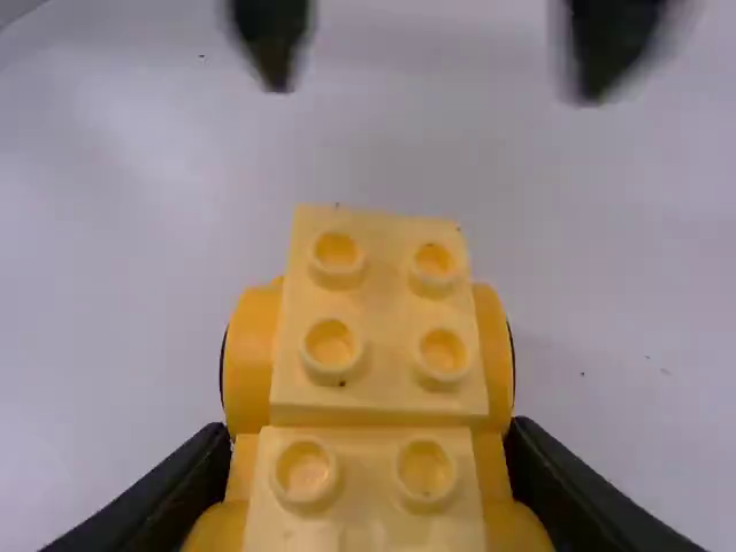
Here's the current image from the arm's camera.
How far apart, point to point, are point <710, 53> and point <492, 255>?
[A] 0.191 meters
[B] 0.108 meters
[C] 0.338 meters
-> [A] 0.191 meters
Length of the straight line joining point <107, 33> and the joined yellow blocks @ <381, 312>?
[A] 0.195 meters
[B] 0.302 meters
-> [B] 0.302 meters
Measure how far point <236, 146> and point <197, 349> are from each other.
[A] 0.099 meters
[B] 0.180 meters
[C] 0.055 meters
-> [A] 0.099 meters
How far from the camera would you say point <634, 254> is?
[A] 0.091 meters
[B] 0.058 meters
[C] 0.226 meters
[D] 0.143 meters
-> [D] 0.143 meters
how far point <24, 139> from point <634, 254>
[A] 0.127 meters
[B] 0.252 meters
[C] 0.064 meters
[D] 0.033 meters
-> [B] 0.252 meters
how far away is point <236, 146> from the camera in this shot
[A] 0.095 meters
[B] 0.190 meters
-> [B] 0.190 meters
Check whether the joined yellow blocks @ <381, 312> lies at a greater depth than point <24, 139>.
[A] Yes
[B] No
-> [B] No
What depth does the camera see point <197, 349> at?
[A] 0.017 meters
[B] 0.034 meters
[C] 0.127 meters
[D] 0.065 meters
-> [C] 0.127 meters
